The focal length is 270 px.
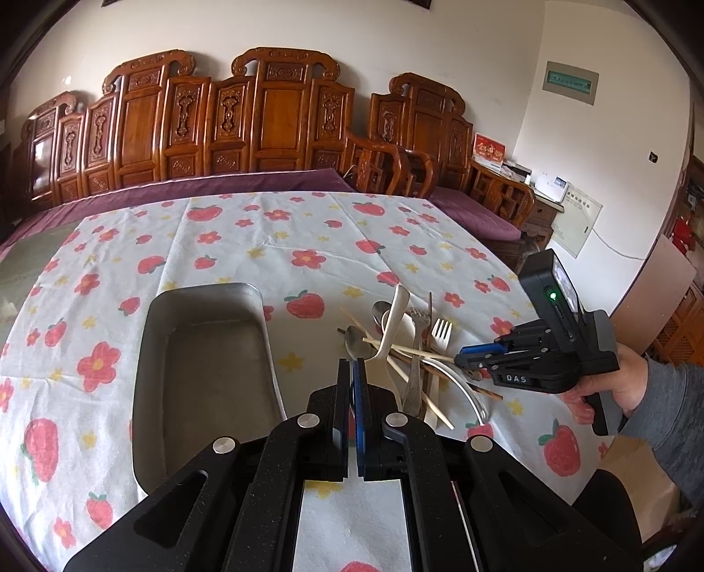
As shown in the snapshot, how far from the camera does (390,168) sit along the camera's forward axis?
0.910 metres

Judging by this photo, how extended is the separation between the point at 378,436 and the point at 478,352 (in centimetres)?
24.2

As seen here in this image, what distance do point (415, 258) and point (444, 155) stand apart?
1259 mm

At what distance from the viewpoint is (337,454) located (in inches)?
2.71

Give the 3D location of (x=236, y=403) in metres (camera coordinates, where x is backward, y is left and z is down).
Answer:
(-0.221, 0.106, 0.096)

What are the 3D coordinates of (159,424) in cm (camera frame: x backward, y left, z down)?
(-17.4, 16.9, 11.0)

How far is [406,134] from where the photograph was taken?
4.094ft

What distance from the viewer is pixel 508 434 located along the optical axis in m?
0.238

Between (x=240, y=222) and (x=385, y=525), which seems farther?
(x=240, y=222)

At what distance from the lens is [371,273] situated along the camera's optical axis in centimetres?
42.0

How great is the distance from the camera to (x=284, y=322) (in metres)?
0.311

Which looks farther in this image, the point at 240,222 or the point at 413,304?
the point at 240,222

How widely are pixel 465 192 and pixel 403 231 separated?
122.7 cm

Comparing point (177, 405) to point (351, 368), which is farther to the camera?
point (177, 405)

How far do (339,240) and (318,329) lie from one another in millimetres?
224

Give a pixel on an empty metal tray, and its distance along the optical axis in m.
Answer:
(154, 352), 0.209 m

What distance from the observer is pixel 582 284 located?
1.284 meters

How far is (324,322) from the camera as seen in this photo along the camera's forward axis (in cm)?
32.3
